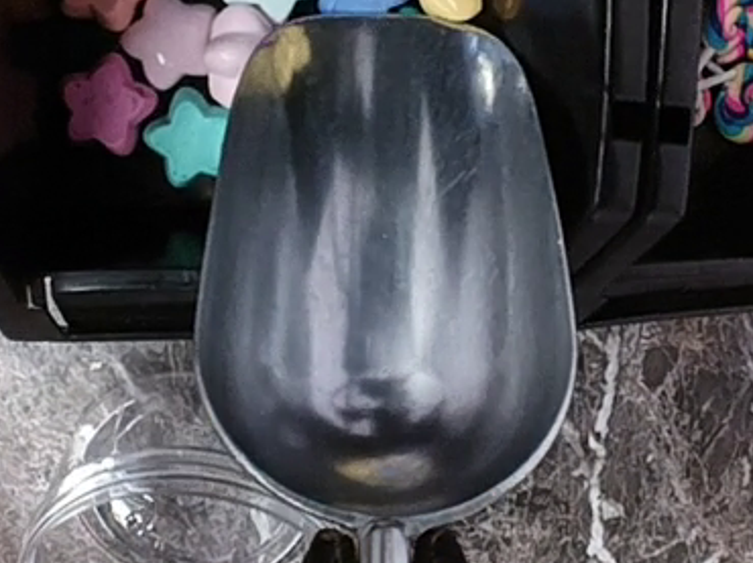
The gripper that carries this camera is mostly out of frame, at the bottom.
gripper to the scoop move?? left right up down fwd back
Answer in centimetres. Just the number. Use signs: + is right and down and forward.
(0.1, -2.4, 2.9)

